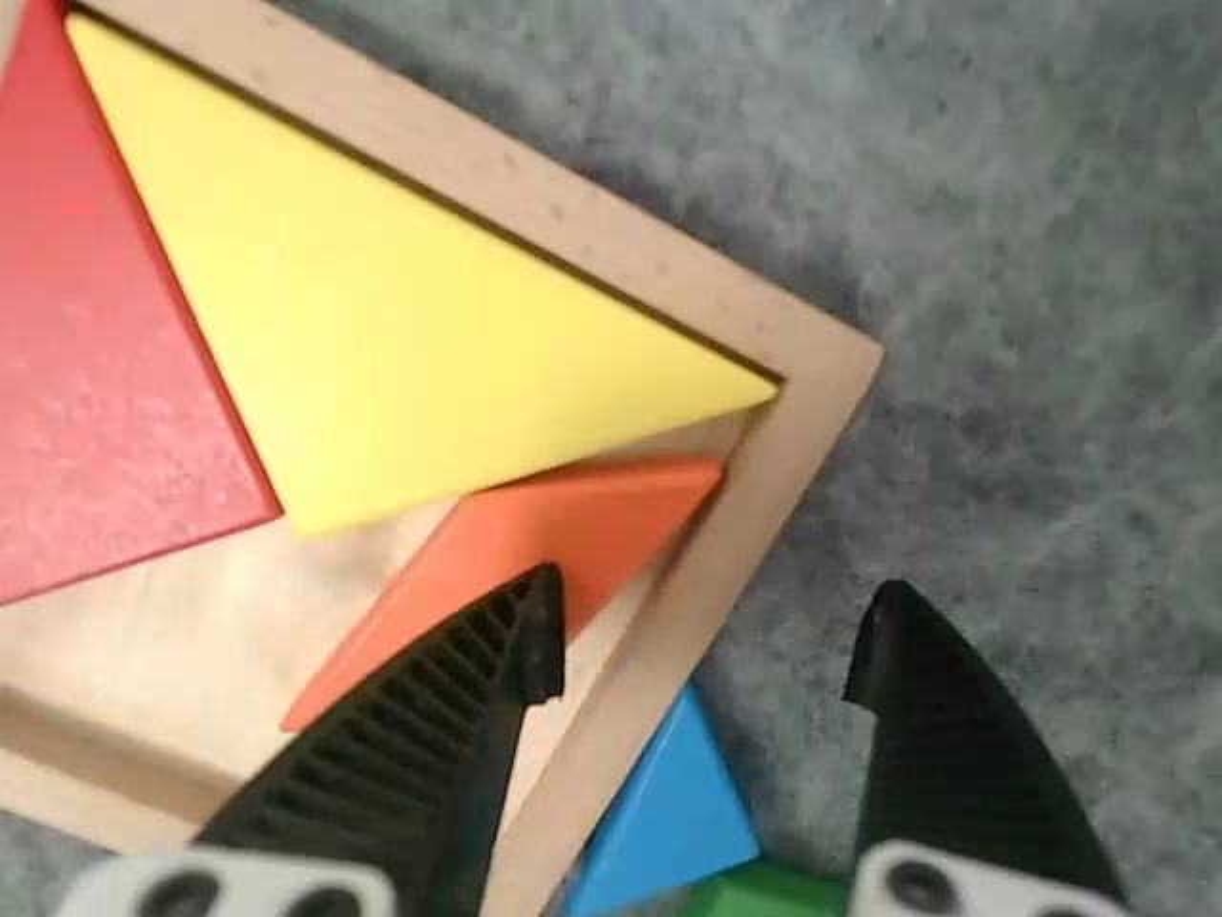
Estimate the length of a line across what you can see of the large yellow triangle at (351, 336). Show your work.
Physical size ~ 4.5 cm
Edge pixels: (273, 484), (425, 197)
Size in the image = sqrt((425 - 273)**2 + (484 - 197)**2) = 325 px
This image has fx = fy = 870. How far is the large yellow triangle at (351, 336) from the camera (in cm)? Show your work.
Distance from the camera = focal length * physical size / size in the image = 870 * 4.5 / 325 = 12.0 cm
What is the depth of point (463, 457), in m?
0.122
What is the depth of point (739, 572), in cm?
13.1
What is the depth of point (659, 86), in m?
0.117
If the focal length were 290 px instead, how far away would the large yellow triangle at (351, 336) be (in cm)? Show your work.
Distance from the camera = focal length * physical size / size in the image = 290 * 4.5 / 325 = 4.0 cm
